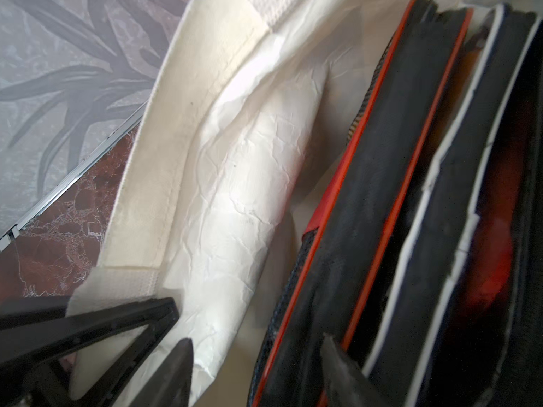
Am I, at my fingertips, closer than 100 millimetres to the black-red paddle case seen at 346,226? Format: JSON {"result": true}
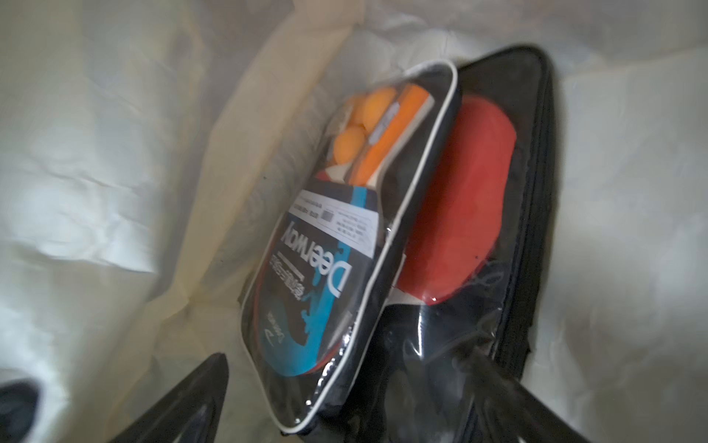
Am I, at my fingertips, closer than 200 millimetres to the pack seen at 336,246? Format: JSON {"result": true}
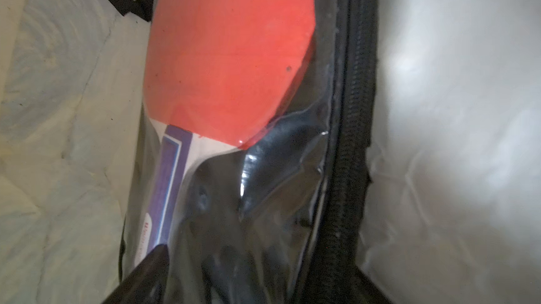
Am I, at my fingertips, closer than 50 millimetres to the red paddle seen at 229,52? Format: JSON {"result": false}
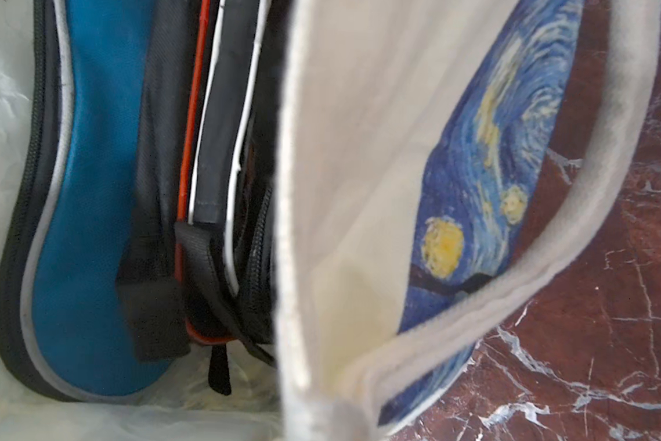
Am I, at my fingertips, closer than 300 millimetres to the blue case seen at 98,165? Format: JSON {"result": true}
